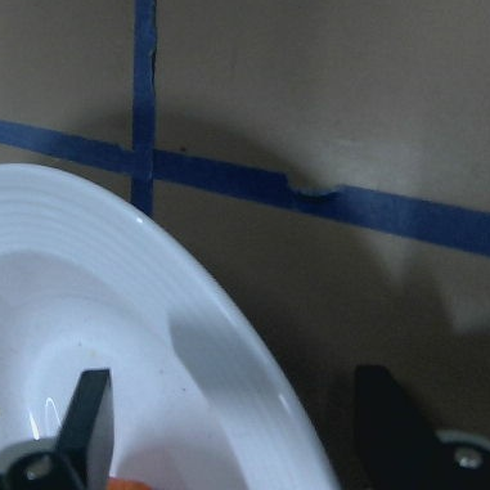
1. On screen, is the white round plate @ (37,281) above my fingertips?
Yes.
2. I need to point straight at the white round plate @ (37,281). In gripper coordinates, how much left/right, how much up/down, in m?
Go 0.064 m left and 0.021 m up.
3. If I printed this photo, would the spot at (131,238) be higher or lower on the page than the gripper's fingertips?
In the photo, the spot at (131,238) appears higher than the gripper's fingertips.
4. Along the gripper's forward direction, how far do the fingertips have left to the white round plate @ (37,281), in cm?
It's 4.6 cm.
